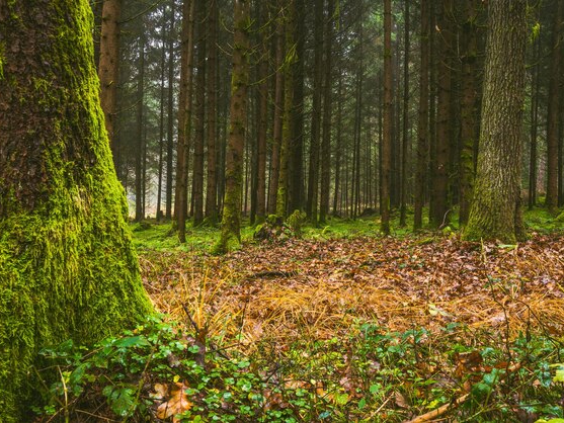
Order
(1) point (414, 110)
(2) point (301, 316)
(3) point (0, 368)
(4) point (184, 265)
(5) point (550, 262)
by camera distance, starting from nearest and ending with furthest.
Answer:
(3) point (0, 368) < (2) point (301, 316) < (5) point (550, 262) < (4) point (184, 265) < (1) point (414, 110)

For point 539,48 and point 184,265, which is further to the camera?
point 539,48

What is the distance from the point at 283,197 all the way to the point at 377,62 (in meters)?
24.8

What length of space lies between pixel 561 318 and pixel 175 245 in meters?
9.28

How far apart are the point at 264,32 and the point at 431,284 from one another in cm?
1589

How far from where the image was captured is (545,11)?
19904 mm

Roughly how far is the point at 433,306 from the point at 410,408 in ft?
6.42

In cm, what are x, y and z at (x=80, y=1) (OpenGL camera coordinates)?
(-120, 125, -229)

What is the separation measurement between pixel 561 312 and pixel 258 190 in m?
13.4

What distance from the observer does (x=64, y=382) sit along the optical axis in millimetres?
1712

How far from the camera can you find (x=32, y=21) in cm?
200

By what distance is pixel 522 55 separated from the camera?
22.9 ft

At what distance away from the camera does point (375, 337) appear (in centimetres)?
302

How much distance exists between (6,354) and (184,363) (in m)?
0.82

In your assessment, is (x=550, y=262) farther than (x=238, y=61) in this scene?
No

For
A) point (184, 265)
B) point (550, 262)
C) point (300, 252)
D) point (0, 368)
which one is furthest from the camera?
point (300, 252)

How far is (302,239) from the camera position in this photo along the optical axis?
437 inches

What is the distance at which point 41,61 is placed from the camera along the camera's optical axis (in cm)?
202

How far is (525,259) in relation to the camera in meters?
5.78

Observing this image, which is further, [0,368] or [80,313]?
[80,313]

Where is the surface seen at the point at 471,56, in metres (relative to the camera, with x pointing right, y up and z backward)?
(5.15, 4.23, -10.69)

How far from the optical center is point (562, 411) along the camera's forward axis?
5.82 feet

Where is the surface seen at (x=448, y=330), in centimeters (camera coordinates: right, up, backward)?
(132, -95, -313)
